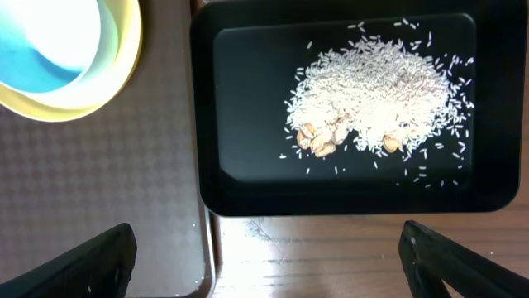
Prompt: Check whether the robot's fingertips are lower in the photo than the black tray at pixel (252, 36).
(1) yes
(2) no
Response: (1) yes

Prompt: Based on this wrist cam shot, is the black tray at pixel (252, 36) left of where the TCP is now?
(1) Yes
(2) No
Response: (1) Yes

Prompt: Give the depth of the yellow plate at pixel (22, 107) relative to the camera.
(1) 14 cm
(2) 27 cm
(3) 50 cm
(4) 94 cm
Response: (2) 27 cm

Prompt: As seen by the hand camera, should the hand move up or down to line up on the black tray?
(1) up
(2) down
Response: (1) up

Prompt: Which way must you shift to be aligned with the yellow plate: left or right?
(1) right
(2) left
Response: (2) left

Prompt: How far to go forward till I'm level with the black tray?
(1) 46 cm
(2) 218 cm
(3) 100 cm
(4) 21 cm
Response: (4) 21 cm

